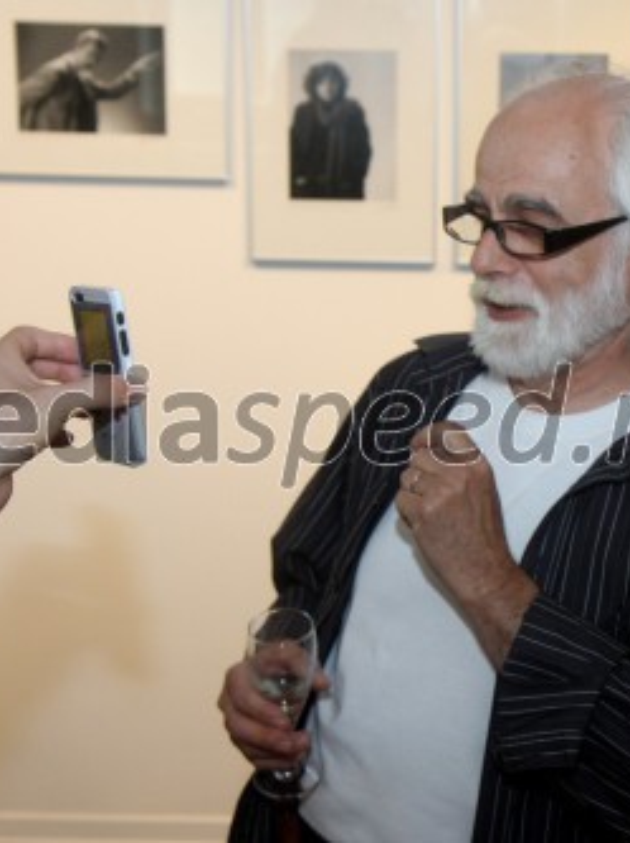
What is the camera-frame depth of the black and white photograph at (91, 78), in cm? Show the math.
Edge pixels: (18, 78), (164, 78)
Physical size across the view ≈ 28.5 cm
Size in the image = 164 − 18 = 146 px
Focal length ≈ 1040 px
Depth = focal length × physical size ÷ size in the image = 1040 × 28.5 ÷ 146 = 203.0 cm
